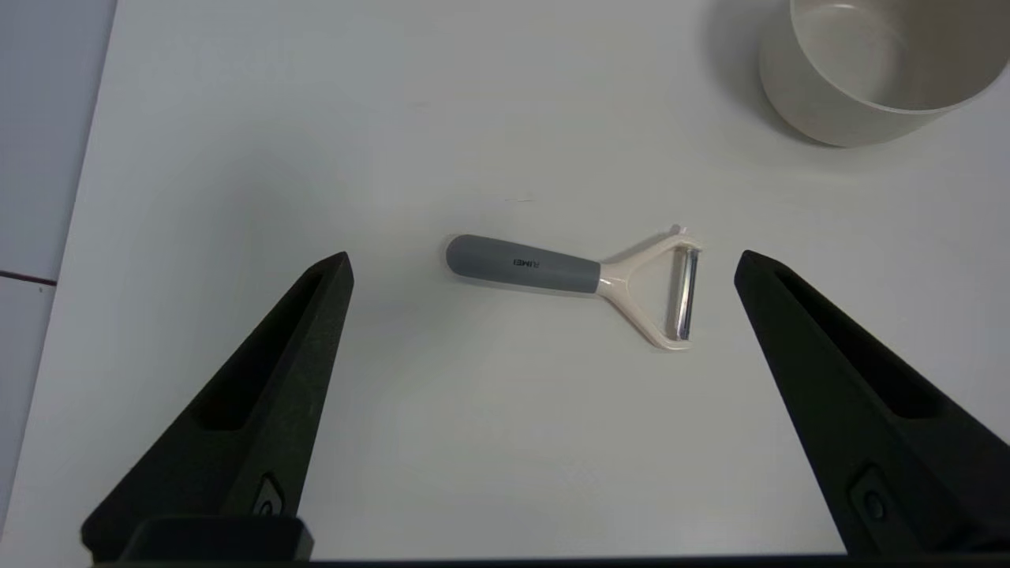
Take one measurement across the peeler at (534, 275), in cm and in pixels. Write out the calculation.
True size ≈ 14.0 cm
Endpoints: (449, 267), (693, 292)
Size in the image = √((693 - 449)² + (292 - 267)²) = 245 px
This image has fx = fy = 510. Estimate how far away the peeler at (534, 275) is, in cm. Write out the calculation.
Depth = focal length · true size / size in the image = 510 · 14.0 / 245 = 29.1 cm
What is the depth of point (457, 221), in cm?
30.5
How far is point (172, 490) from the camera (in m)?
0.06
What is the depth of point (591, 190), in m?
0.31
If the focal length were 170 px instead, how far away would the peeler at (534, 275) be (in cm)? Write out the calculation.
Depth = focal length · true size / size in the image = 170 · 14.0 / 245 = 9.7 cm
